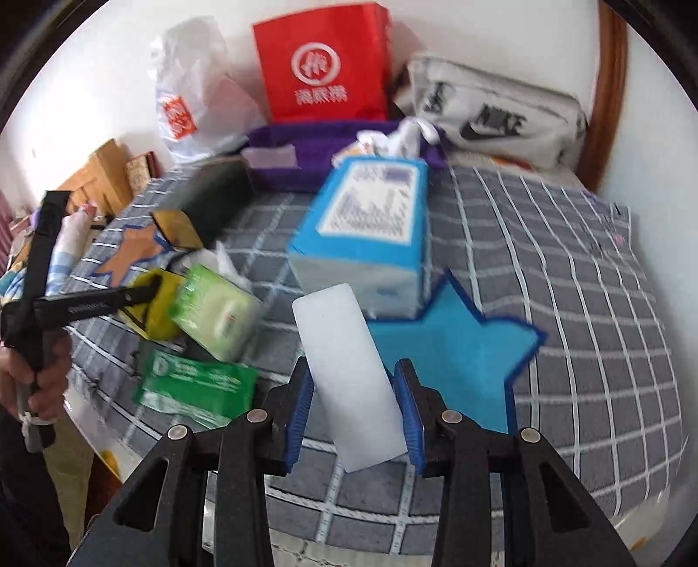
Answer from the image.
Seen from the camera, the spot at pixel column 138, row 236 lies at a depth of 0.31 metres.
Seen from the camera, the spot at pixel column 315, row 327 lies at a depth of 0.11 metres.
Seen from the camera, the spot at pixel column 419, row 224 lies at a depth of 0.18 metres.
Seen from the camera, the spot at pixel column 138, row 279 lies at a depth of 0.21 metres.
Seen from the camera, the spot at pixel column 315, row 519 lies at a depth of 0.12 metres.
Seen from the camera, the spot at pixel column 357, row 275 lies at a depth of 0.18 metres.
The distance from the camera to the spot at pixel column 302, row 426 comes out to 0.08 metres.
